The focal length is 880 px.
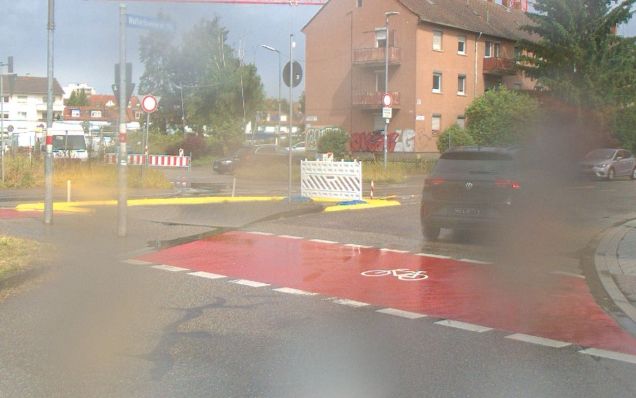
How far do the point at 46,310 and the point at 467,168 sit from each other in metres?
8.01

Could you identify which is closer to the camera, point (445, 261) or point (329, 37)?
point (445, 261)

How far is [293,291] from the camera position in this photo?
9.47m

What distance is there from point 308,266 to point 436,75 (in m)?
51.1

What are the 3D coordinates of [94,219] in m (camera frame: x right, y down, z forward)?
(-4.35, 0.38, 16.98)

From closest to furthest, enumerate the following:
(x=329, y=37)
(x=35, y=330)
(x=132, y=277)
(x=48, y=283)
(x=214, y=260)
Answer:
1. (x=35, y=330)
2. (x=48, y=283)
3. (x=132, y=277)
4. (x=214, y=260)
5. (x=329, y=37)

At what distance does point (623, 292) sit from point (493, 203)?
4.02 meters

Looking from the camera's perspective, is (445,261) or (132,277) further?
(445,261)

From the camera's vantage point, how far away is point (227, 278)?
9.96 meters

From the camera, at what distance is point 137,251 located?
12119 millimetres

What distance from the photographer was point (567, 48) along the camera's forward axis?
6140 cm

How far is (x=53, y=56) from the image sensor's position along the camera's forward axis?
1589 cm

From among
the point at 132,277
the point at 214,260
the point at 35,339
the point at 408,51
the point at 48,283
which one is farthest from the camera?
the point at 408,51

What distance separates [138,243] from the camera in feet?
44.0

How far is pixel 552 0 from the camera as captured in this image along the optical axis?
199 ft

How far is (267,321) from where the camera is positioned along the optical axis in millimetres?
7775

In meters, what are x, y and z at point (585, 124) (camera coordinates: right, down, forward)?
(18.22, -4.88, 61.28)

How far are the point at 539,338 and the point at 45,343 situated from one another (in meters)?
3.94

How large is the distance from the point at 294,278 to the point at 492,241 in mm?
4882

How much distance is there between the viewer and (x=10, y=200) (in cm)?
2303

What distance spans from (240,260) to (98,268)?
1882mm

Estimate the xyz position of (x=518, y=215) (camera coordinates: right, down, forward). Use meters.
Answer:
(3.08, 0.24, 13.88)

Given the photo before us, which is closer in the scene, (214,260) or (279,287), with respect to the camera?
(279,287)
